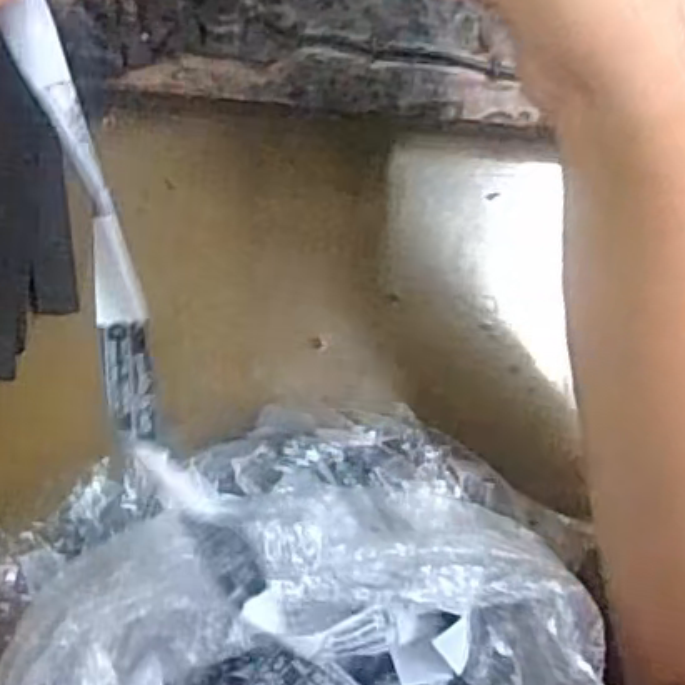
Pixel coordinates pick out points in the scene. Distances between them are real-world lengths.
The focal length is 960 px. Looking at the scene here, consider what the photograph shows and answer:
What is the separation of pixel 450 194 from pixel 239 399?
129 mm

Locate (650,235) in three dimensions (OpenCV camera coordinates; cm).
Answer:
(9.4, -3.2, 32.0)

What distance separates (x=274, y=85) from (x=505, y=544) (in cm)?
19.8

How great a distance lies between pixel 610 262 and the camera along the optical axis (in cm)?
32.9

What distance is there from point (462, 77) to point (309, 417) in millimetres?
152

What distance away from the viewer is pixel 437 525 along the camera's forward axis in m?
0.35

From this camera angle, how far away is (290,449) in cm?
37.3

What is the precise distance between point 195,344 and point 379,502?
106mm

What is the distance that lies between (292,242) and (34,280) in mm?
110

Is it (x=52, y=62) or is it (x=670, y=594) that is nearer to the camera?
(x=52, y=62)

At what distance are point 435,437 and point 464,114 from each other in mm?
133

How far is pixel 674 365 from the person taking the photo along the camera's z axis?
325 mm

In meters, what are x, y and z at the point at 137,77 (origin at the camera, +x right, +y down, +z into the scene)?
(-0.081, -0.102, 0.376)

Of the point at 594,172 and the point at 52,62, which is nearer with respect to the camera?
the point at 52,62

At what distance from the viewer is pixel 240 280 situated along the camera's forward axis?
0.41m

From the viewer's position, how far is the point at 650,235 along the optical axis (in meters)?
0.32

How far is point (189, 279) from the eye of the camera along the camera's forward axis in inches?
16.03

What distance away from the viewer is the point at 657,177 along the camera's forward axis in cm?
31.5

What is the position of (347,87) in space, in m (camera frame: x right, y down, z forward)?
(0.000, -0.100, 0.400)

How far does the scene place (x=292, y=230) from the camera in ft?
1.36
